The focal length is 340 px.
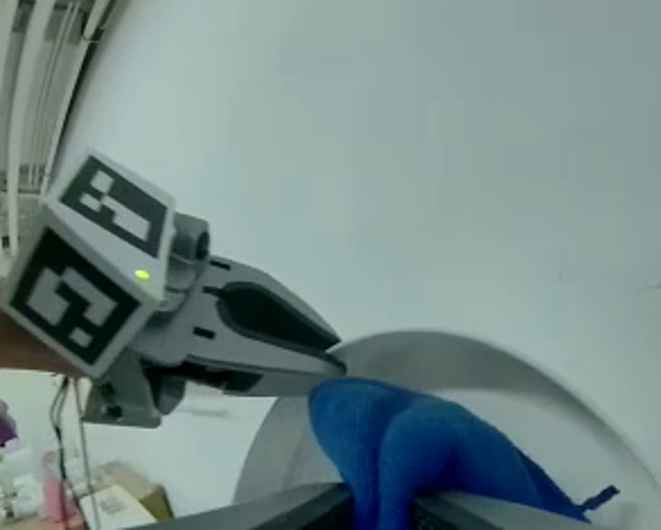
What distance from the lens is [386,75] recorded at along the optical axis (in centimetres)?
37.1

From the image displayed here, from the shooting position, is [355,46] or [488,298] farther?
[355,46]

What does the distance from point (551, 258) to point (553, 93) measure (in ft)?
0.485

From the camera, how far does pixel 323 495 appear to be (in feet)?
0.283

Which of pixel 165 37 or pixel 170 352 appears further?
pixel 165 37

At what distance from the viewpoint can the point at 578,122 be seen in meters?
0.236

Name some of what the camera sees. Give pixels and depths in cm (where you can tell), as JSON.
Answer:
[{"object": "lid", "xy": [459, 352]}, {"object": "cloth", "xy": [402, 445], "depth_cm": 9.1}]

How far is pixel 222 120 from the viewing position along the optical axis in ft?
1.974

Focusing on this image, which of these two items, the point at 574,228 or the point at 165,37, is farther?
the point at 165,37

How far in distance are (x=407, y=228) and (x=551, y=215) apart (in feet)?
0.463

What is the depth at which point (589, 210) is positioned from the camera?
22.7 centimetres

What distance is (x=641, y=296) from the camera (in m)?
0.195

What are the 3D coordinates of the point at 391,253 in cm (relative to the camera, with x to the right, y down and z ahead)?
(6.3, -1.3, 35.5)

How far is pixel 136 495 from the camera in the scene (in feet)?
2.766

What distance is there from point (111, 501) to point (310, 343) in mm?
821

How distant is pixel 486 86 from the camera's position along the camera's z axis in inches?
11.54

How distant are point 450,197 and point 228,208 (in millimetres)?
380

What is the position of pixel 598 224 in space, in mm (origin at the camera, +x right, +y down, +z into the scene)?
(210, -40, 222)
